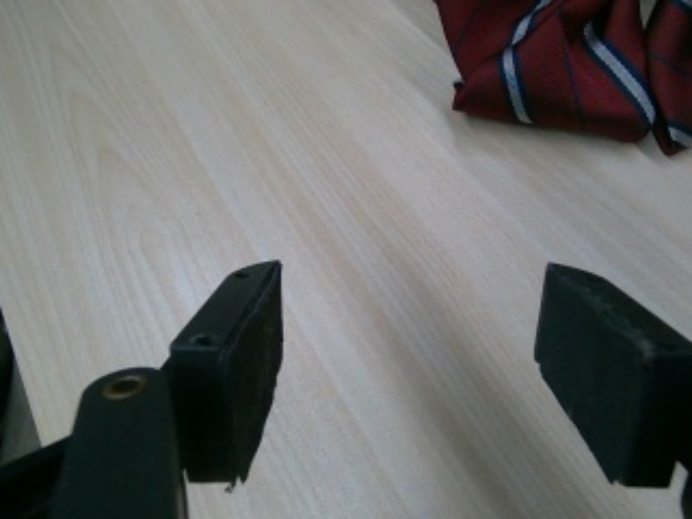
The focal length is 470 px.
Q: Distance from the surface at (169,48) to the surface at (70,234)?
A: roughly 10.2 centimeters
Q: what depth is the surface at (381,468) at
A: roughly 15.0 centimeters
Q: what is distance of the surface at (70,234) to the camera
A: roughly 21.1 centimeters
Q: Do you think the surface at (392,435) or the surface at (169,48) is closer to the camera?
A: the surface at (392,435)
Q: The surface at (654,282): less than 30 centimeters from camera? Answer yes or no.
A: yes
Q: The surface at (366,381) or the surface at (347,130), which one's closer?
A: the surface at (366,381)
